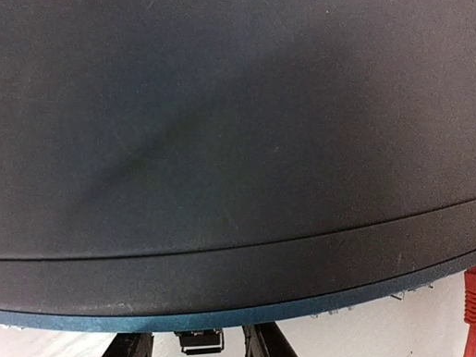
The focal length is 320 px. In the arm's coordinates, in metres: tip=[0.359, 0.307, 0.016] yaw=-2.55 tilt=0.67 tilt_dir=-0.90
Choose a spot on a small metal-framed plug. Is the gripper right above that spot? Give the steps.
Small metal-framed plug: pixel (200, 341)
Where the gripper would land: (197, 322)
Gap right in the image: about 0.001 m
Gap up in the image: about -0.002 m
Image right, in the arm's axes = (cos(yaw), sin(yaw)) = (cos(-2.55), sin(-2.55)) = (-0.830, -0.558)
Image up, in the arm's axes = (-sin(yaw), cos(yaw)) = (0.558, -0.830)
Move = gap right * image right + gap up * image up = 0.001 * (-0.830, -0.558) + (-0.002) * (0.558, -0.830) = (-0.002, 0.001) m
New position = tip + move = (0.359, 0.307) + (-0.002, 0.001) = (0.357, 0.308) m
Length of the move = sqrt((-0.002)^2 + 0.001^2) = 0.002 m
Lined up (within 0.02 m)? 0.002 < 0.02, so yes
